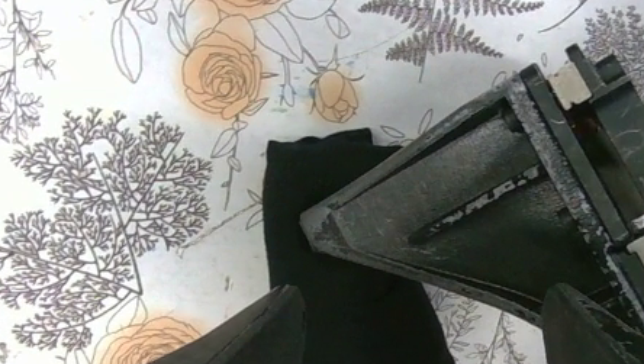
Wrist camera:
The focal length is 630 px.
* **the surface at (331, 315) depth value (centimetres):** 20.0
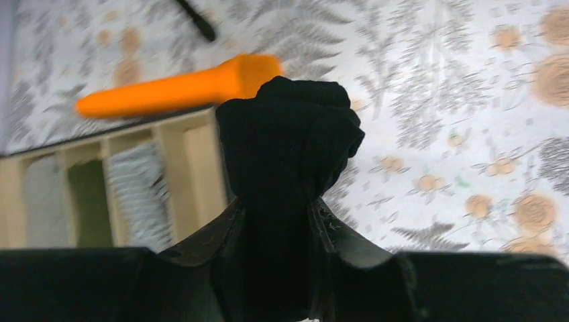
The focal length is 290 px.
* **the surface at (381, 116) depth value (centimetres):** 25.8
